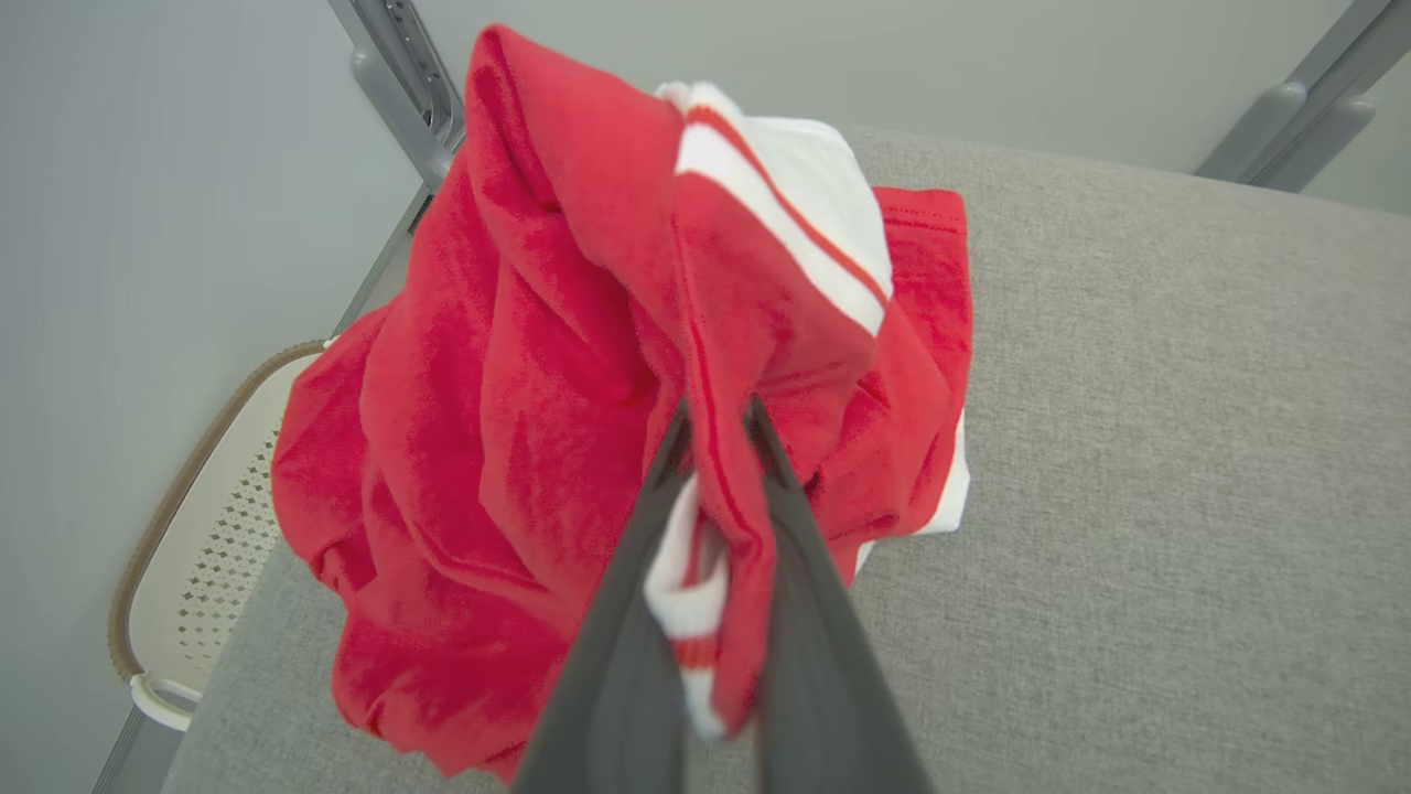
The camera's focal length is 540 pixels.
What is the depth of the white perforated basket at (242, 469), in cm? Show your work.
Real span ≈ 30.8 cm
Opposite edges: (133, 697), (302, 345)
Span in the image = √((302 - 133)² + (697 - 345)²) = 390 px
Depth = focal length · real span / span in the image = 540 · 30.8 / 390 = 42.6 cm
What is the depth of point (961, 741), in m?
0.155
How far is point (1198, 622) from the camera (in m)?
0.164
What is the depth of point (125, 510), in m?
0.412
